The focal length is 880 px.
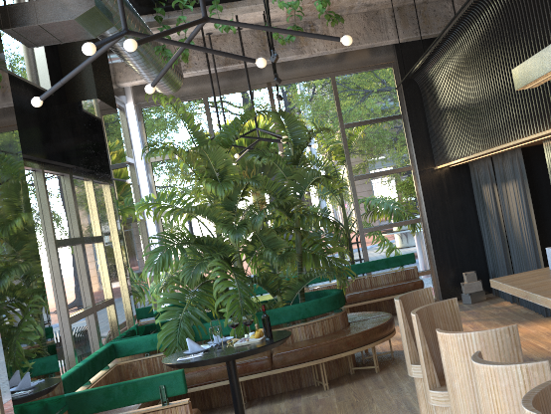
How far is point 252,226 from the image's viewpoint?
9.30m

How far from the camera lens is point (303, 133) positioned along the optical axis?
9.99m

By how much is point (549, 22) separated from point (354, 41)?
20.0 ft

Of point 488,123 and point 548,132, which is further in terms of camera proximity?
point 488,123

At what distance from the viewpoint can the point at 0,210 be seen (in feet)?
18.7

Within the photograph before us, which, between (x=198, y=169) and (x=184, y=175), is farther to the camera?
(x=184, y=175)

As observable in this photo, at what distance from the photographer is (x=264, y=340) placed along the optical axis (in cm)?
765

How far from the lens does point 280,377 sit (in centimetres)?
917

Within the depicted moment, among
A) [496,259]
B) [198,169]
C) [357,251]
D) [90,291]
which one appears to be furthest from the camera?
[357,251]

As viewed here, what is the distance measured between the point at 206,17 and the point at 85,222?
194 inches

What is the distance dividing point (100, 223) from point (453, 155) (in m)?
4.84

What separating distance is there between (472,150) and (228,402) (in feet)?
13.3

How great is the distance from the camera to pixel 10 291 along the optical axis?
5.62 m

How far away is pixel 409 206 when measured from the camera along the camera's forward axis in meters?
13.5

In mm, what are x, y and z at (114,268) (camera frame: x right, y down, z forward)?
(-1577, 605, 9325)

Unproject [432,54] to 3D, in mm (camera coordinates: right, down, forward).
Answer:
(2011, -1983, 11260)

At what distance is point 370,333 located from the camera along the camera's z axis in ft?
29.5

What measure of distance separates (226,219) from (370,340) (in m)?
2.08

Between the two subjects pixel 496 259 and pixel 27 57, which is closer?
pixel 27 57

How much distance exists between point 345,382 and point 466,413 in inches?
206

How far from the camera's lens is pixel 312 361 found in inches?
343

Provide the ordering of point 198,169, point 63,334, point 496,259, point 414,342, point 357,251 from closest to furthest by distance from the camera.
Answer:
point 414,342 < point 63,334 < point 198,169 < point 496,259 < point 357,251

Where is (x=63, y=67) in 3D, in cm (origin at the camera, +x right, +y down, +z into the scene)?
(-211, -142, 935)
